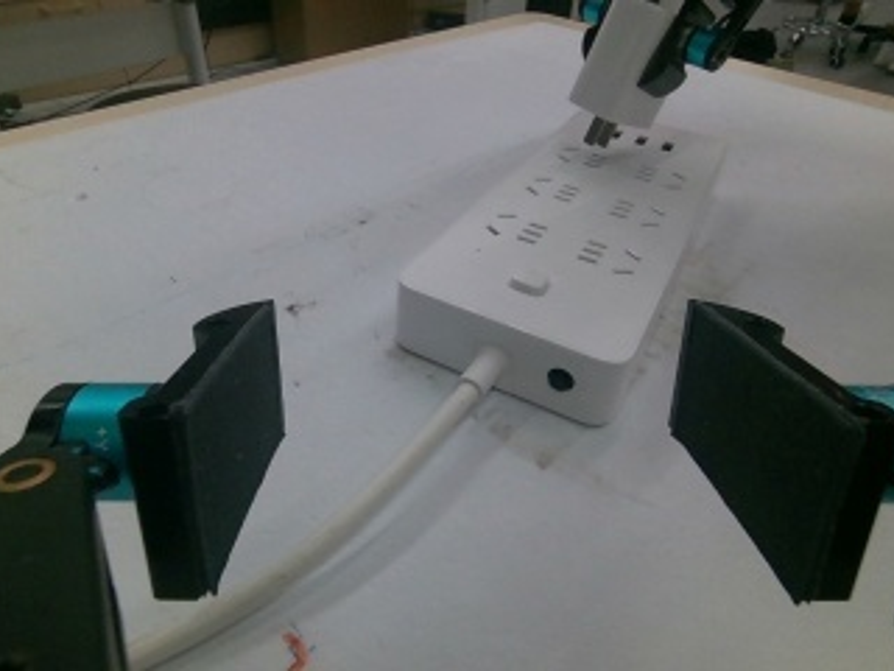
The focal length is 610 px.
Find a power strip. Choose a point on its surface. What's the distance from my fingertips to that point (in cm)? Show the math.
Where the fingertips would meet: pixel (476, 375), depth ≈ 11.4 cm
Power strip: pixel (540, 280), depth ≈ 21.5 cm
Ahead = object depth − fingertip depth = 21.5 − 11.4 = 10.1 cm
Right of the fingertips ≈ 3.1 cm
Down from the fingertips ≈ -2.7 cm
Straight-line distance = √(ahead² + right² + down²) = √(10.1² + 3.1² + (-2.7)²) = 10.9 cm
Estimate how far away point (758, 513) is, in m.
0.088
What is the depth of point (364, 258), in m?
0.282
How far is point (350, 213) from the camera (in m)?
0.313
